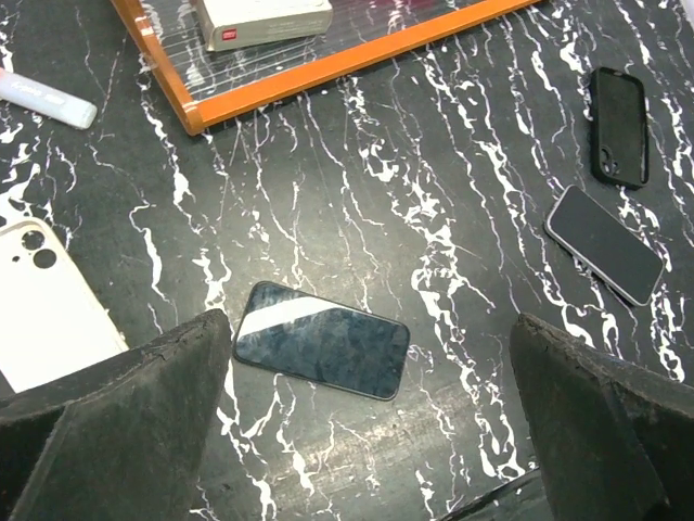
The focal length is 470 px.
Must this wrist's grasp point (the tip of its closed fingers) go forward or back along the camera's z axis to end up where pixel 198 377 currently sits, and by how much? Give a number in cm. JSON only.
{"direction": "back", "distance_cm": 2.3}

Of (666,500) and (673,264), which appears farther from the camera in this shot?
(673,264)

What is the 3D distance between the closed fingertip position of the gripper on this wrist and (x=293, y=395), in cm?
27.2

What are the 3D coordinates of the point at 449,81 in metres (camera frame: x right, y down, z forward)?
(0.113, -0.196, 0.509)

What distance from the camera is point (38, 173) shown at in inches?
15.49

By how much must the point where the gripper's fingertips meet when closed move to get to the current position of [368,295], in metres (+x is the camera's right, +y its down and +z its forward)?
(0.013, 0.013, 0.284)

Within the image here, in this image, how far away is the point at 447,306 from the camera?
1.471 feet

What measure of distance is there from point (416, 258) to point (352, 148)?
12.6 centimetres

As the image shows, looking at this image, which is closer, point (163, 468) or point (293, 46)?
point (163, 468)

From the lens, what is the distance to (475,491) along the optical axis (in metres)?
0.414

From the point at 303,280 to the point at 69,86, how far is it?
0.850ft

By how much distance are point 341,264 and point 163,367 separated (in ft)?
1.086

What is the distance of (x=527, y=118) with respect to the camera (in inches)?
20.58

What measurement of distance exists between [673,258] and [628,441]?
56.5 centimetres

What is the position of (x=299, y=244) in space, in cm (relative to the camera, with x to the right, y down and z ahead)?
(-4.2, -1.4, 43.0)

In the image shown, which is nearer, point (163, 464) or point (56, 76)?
point (163, 464)

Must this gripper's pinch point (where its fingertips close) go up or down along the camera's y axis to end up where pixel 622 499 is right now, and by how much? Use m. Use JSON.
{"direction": "down", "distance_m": 0.023}

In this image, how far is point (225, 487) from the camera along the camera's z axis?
37.1 cm

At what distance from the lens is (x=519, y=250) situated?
1.578 ft

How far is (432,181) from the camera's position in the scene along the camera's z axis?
476 mm

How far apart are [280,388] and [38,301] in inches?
7.77

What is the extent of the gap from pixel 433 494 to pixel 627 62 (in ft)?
1.875

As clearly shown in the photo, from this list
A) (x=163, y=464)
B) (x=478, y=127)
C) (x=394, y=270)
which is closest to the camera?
(x=163, y=464)

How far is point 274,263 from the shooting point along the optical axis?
1.381 feet

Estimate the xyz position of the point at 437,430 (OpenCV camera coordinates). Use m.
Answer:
(0.083, 0.154, 0.419)

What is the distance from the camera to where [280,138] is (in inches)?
17.65

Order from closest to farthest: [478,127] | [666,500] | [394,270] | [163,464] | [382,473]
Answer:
[666,500], [163,464], [382,473], [394,270], [478,127]
